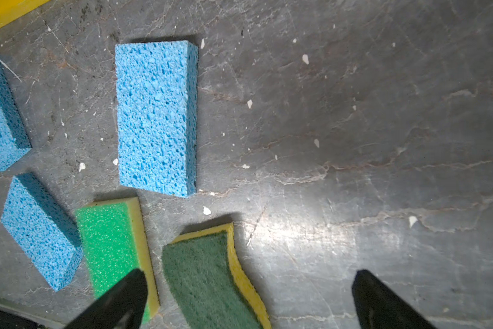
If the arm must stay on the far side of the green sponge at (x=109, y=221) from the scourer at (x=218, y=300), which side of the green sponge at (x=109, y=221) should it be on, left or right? left
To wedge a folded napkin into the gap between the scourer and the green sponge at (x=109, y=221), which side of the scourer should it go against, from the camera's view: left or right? left
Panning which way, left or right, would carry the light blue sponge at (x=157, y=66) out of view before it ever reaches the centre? right
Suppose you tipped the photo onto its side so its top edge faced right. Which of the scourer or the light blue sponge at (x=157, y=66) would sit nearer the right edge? the light blue sponge
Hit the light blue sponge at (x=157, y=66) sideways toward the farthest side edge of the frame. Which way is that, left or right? right
